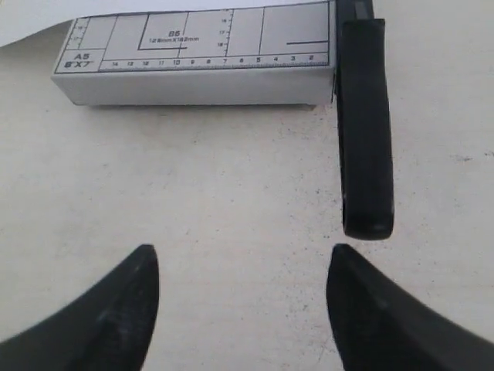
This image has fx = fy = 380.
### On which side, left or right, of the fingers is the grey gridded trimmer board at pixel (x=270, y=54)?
right

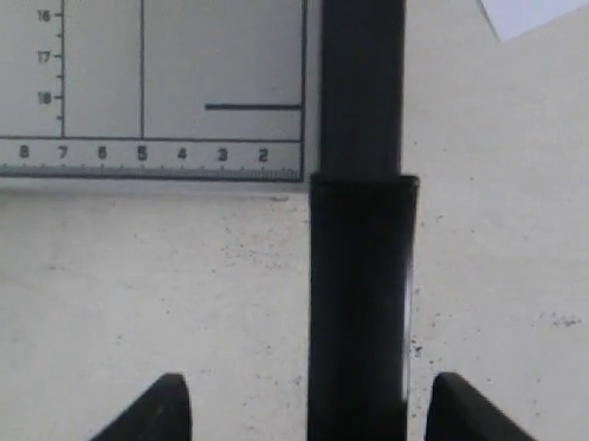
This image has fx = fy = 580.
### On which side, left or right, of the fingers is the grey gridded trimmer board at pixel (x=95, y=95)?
left

